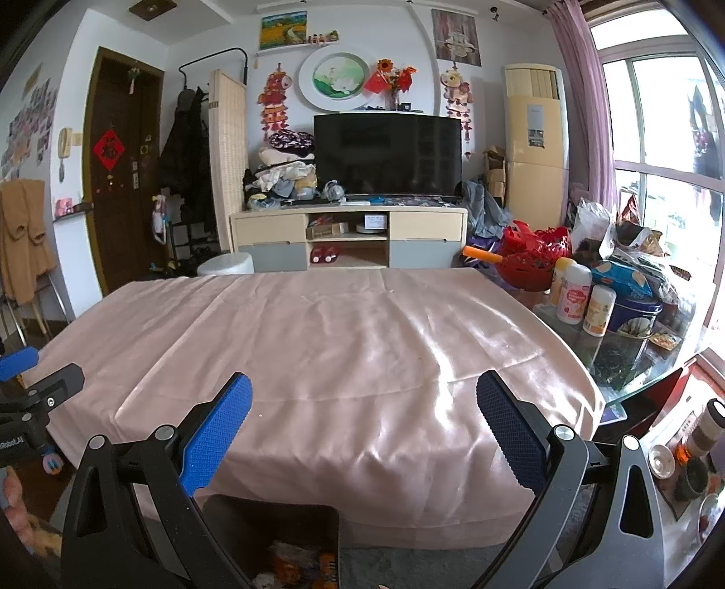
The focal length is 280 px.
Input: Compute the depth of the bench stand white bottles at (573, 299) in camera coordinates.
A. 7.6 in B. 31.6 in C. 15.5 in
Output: C
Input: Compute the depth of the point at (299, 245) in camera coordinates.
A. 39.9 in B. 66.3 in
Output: B
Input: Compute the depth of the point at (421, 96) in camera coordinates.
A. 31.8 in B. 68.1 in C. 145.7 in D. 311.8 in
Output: B
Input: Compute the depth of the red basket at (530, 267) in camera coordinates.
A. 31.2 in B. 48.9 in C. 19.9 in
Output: C
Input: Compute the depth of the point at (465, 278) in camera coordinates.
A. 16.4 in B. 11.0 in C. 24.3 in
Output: C
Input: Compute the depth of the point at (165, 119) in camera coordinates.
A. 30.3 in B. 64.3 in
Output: B
